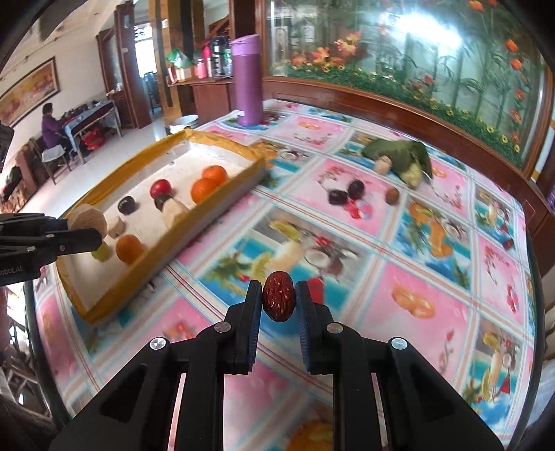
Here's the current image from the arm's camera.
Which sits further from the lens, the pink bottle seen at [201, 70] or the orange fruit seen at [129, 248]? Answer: The pink bottle.
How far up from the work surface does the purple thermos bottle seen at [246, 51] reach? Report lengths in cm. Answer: 18.1 centimetres.
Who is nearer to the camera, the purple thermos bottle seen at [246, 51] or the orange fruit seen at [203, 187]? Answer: The orange fruit.
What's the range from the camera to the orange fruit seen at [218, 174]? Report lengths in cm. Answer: 26.3 centimetres.
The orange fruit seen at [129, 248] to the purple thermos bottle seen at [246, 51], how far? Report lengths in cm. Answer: 41.2 centimetres.
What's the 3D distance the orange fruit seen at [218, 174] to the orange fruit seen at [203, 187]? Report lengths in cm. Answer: 3.6 centimetres.
